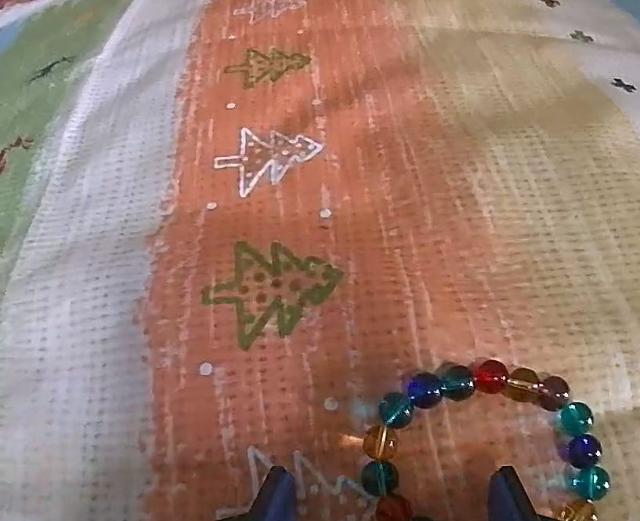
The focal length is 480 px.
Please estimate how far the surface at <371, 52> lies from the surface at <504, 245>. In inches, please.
Roughly 5.4 in in a straight line.
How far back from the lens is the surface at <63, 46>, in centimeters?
Around 28.3 cm.
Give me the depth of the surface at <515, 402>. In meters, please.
Looks like 0.121 m.
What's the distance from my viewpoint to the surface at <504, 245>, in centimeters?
That's 15.4 cm.
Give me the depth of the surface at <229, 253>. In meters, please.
0.160 m, roughly.
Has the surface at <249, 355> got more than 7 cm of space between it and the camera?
yes
